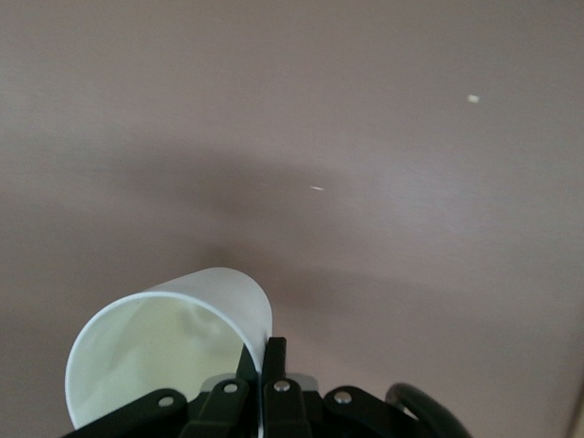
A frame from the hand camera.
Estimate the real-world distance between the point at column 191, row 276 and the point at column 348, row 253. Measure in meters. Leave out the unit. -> 0.129
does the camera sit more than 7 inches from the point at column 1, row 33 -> yes
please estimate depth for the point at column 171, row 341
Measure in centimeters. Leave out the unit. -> 19.4
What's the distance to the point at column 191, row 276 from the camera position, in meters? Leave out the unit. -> 0.187
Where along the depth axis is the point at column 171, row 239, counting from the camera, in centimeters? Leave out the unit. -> 28.5
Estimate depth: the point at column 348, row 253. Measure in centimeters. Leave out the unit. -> 27.6
